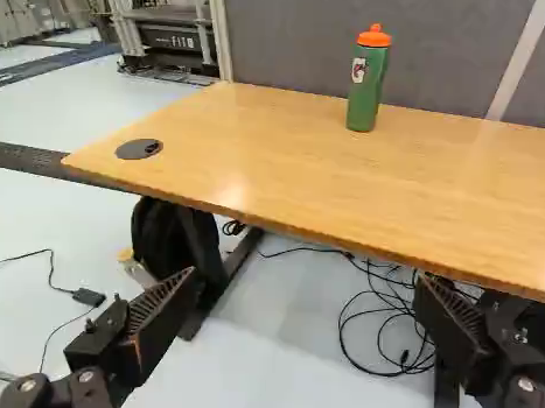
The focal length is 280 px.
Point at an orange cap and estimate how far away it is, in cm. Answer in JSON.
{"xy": [374, 37], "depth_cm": 56.4}
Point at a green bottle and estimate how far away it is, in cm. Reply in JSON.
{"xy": [367, 103], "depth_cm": 64.1}
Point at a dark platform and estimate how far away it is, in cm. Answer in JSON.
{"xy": [144, 33], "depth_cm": 277.2}
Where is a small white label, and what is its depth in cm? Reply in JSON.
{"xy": [360, 69], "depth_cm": 60.1}
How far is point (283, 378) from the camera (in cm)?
89.1
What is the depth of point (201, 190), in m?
0.49
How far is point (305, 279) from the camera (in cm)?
117.7
